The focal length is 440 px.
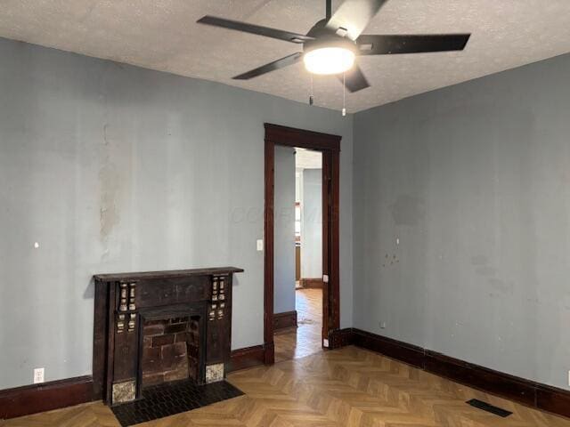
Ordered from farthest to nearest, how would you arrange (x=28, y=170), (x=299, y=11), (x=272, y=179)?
(x=272, y=179) > (x=28, y=170) > (x=299, y=11)

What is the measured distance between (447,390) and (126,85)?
143 inches

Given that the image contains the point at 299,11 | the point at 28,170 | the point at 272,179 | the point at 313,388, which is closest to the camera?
the point at 299,11

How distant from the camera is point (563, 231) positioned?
3.22m

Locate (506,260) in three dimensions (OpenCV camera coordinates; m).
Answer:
(1.81, 0.38, 3.56)

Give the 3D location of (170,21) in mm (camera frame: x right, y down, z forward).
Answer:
(-714, -1198, 2719)

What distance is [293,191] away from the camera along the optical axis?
19.0 feet

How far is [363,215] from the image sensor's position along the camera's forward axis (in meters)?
4.86

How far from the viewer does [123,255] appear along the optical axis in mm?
3457

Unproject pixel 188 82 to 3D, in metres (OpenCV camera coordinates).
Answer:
(-0.85, -1.15, 3.81)

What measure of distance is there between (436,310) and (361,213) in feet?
4.38

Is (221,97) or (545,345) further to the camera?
(221,97)

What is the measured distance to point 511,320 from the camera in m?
3.51

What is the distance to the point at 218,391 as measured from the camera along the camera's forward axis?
354cm

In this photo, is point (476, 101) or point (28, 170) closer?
point (28, 170)

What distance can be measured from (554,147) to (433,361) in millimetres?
2134

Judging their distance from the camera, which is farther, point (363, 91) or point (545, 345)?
point (363, 91)

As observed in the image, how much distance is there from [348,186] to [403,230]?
870mm

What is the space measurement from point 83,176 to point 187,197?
0.85m

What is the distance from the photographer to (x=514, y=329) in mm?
3496

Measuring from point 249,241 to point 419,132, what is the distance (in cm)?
197

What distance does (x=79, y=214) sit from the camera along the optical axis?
3.29 m

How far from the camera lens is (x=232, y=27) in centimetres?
195
